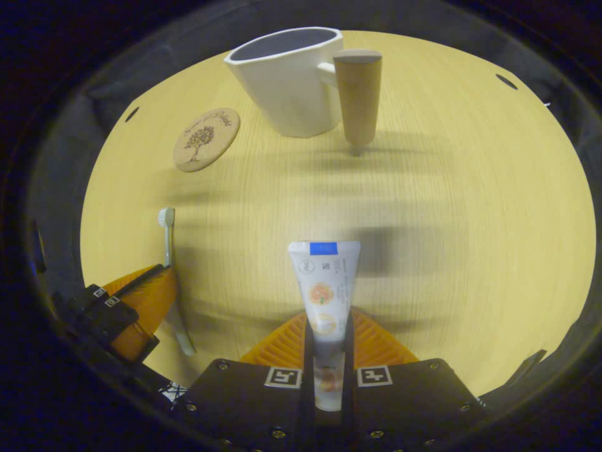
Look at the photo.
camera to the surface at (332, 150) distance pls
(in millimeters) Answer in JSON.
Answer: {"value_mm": 165}
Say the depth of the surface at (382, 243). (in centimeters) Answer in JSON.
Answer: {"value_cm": 14.4}
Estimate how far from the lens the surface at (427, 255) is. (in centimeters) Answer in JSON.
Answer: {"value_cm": 13.4}
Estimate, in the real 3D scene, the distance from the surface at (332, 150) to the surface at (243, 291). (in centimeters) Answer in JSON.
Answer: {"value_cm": 15.5}
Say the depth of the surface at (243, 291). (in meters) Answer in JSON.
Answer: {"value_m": 0.165}
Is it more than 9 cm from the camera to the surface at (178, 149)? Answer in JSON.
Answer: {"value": true}
